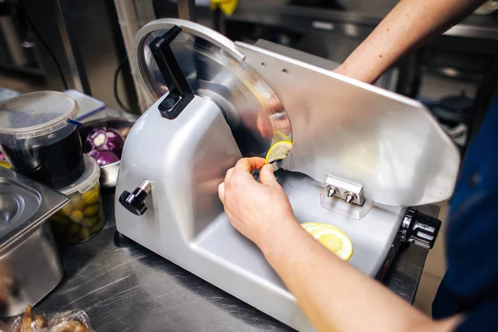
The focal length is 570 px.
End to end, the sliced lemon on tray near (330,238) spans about eighty millimetres.
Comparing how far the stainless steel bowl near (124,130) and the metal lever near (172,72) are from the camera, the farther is the stainless steel bowl.
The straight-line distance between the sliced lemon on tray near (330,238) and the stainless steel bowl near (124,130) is four hundred ninety-four millimetres.
